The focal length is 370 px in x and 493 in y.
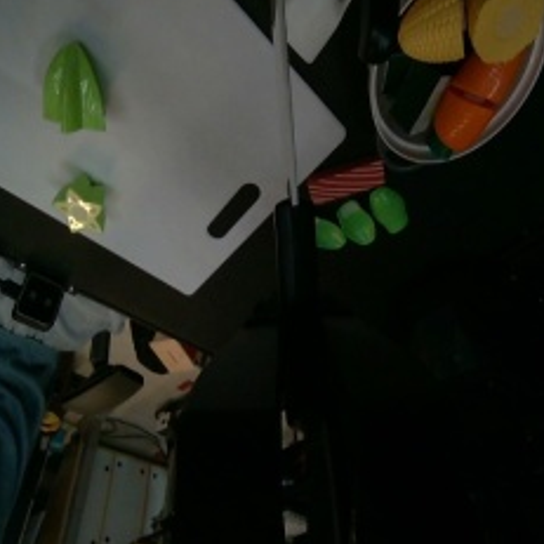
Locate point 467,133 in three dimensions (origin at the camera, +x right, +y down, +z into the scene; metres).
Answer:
(0.139, -0.074, 0.260)

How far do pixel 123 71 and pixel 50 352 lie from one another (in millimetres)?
655

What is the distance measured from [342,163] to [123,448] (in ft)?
9.944

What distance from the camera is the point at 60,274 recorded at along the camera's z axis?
475 mm

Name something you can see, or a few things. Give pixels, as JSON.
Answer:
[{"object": "blade", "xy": [288, 104]}]

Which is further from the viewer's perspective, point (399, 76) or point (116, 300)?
point (116, 300)

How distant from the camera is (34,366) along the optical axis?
0.766 m

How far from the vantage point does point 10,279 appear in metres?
0.485

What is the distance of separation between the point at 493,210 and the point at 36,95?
46.1cm

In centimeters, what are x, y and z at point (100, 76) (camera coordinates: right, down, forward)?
(-14.1, -12.0, 30.1)

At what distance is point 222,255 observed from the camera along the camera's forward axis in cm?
45.2

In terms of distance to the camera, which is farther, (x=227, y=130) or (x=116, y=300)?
(x=116, y=300)

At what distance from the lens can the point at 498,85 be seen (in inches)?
9.35

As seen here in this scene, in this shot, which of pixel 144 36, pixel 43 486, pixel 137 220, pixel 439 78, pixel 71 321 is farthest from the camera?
pixel 43 486

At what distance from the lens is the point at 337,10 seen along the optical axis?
0.257 m

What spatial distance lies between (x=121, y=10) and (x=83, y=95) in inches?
2.23

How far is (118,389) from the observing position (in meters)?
0.859

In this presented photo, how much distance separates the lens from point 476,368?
1.461 ft
